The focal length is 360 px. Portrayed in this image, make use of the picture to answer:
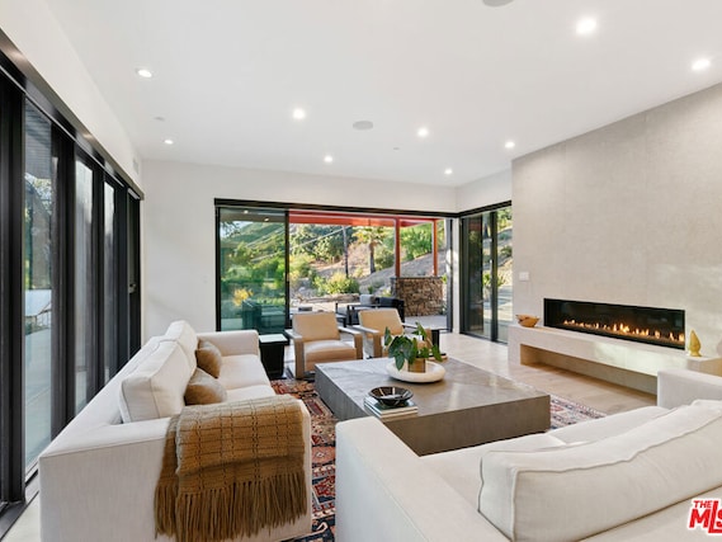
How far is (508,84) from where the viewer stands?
10.8ft

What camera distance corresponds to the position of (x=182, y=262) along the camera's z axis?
5380 mm

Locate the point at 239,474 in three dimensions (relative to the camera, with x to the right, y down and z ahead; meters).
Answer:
(-0.52, 0.86, 1.52)

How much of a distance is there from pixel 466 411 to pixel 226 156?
4.57 metres

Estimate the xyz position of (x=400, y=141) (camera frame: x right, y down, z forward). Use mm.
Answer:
(491, -1654, 4697)

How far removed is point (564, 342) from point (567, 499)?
411cm

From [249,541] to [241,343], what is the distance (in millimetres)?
2236

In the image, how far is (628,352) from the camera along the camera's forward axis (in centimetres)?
387

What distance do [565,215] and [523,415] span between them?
3.10 meters

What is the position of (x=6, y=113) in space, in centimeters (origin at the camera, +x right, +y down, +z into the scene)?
(-183, -81, 179)

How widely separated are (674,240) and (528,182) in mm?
1960

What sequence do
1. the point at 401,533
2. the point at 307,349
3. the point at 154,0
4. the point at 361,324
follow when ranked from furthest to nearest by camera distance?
the point at 361,324 → the point at 307,349 → the point at 154,0 → the point at 401,533

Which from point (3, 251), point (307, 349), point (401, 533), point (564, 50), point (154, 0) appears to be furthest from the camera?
point (307, 349)

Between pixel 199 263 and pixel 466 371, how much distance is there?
13.7ft

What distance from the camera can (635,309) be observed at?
4162mm

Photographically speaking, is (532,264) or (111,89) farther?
(532,264)

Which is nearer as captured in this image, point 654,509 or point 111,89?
point 654,509

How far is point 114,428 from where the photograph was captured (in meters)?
1.47

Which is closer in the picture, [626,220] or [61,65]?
[61,65]

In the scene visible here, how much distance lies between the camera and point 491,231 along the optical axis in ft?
21.5

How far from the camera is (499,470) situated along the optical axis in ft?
3.02

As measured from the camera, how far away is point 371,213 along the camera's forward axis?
263 inches

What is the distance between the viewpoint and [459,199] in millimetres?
7205
